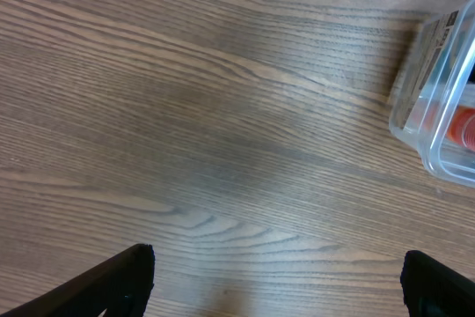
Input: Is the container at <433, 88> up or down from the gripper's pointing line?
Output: up
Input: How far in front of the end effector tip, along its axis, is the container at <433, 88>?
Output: approximately 0.128 metres
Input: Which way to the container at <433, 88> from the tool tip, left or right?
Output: right
